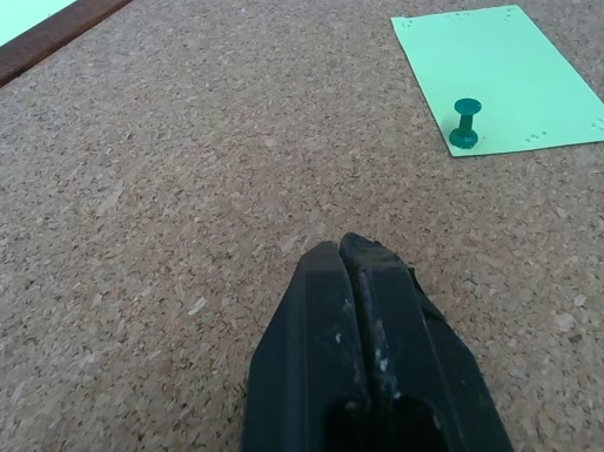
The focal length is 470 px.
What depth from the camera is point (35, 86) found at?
15.6 cm

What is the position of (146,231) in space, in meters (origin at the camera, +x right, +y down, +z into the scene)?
(-0.039, 0.001, 0.115)

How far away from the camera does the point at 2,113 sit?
0.147 meters

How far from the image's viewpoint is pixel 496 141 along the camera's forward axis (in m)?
0.130

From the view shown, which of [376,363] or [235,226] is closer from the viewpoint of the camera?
[376,363]

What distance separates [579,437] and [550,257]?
3.9 cm

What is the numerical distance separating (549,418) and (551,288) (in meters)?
0.029

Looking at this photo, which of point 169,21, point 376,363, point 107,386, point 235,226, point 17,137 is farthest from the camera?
point 169,21

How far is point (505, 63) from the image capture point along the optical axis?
0.154 metres

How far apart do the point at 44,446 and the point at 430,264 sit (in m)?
0.086

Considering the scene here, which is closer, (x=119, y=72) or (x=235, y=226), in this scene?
(x=235, y=226)

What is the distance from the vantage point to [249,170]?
12.6 cm

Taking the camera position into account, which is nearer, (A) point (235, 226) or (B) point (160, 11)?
(A) point (235, 226)

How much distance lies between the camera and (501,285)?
10.2 centimetres

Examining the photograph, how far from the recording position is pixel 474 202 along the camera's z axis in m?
0.117

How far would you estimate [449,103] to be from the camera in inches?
5.56

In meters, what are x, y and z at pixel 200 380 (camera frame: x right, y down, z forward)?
(-0.020, 0.031, 0.092)

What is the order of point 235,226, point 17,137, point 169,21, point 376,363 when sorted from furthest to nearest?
1. point 169,21
2. point 17,137
3. point 235,226
4. point 376,363

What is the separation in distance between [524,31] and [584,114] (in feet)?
0.158

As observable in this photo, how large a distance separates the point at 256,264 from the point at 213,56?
90 millimetres

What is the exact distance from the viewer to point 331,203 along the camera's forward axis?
11.8 cm

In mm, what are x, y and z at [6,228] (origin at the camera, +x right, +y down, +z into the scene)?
(-75, 1, 118)

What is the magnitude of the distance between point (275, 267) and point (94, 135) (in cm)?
7.4
